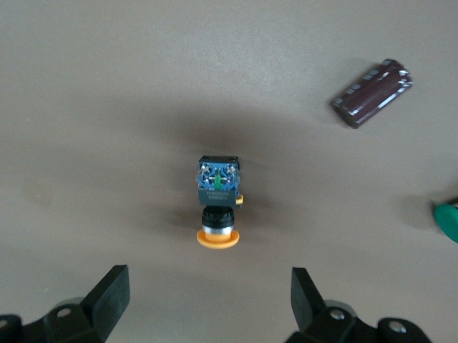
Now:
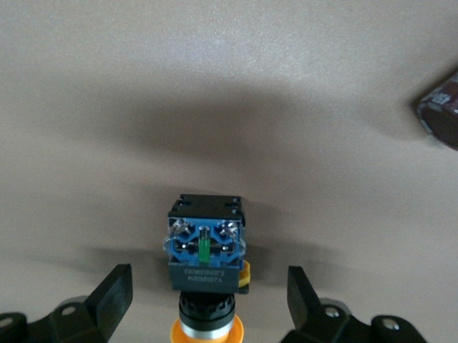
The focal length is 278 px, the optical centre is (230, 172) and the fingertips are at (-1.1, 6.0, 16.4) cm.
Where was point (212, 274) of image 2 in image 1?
[221, 194]
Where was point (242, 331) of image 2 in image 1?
[238, 236]
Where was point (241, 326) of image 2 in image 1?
[237, 234]
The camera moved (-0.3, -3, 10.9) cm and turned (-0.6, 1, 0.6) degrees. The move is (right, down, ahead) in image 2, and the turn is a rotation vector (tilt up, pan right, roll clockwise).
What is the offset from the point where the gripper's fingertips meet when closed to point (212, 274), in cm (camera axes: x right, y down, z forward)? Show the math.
In image 1: (221, 194)
Lens distortion: small
Without the rotation = (221, 194) rotated by (0.6, -1, -0.6) degrees = (216, 191)
Disparity in y = 191 - 274 = -83 px
Pixels from centre = 191 - 172 = 19 px
Depth = (focal length · move down - pixels from centre · move ahead) / disparity = (278 · (-3) - 19 · 10.9) / (-83) = (-834 - 207.1) / (-83) = -1041.1 / (-83) = 12.5 cm
Right of the camera = (x - centre x) · depth / focal length = (212 - 230) · 12.5 / 278 = -0.8 cm
Down from the camera = (y - centre y) · depth / focal length = (274 - 172) · 12.5 / 278 = 4.6 cm
From the fingertips = (right, down, depth) - fingertips = (-0.8, 4.6, 12.5) - (-1.1, 6.0, 16.4) = (0.3, -1.4, -3.9) cm
Is that point where the fingertips would close? maybe
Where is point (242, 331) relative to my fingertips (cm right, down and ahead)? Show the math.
In image 1: (238, 236)
Lens distortion: small
Without the rotation = (238, 236) rotated by (0.6, -1, -0.6) degrees = (234, 233)
Disparity in y = 233 - 331 = -98 px
Pixels from centre = 233 - 172 = 61 px
Depth = (focal length · move down - pixels from centre · move ahead) / disparity = (278 · (-3) - 61 · 10.9) / (-98) = (-834 - 664.9) / (-98) = -1498.9 / (-98) = 15.3 cm
Right of the camera = (x - centre x) · depth / focal length = (242 - 230) · 15.3 / 278 = 0.7 cm
Down from the camera = (y - centre y) · depth / focal length = (331 - 172) · 15.3 / 278 = 8.8 cm
From the fingertips = (right, down, depth) - fingertips = (0.7, 8.8, 15.3) - (-1.1, 6.0, 16.4) = (1.8, 2.8, -1.1) cm
Is that point where the fingertips would close? no
